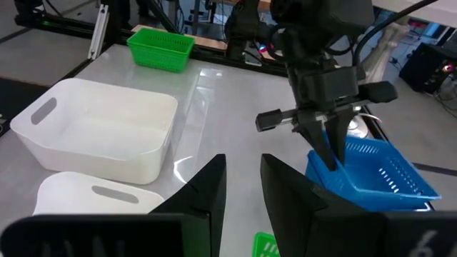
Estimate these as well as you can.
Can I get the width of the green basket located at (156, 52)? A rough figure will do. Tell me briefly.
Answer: roughly 155 mm
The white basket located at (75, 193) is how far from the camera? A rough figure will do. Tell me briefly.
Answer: Somewhere near 260 mm.
